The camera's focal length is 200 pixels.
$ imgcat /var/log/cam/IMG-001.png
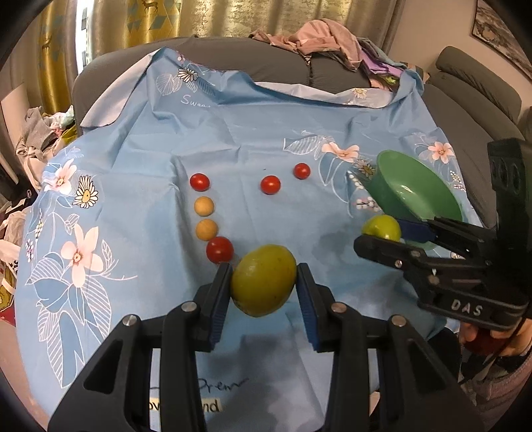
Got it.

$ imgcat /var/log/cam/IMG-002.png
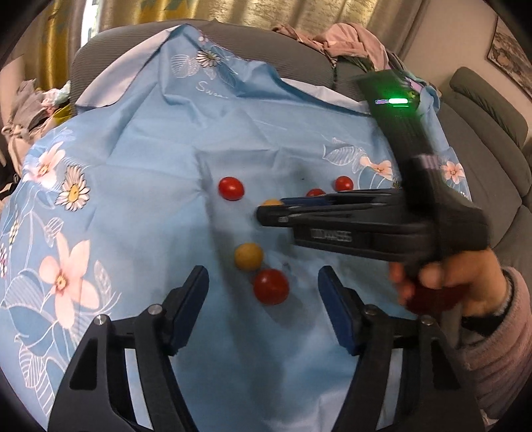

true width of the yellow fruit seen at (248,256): 2.6cm
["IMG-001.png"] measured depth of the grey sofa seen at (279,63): 50.6cm
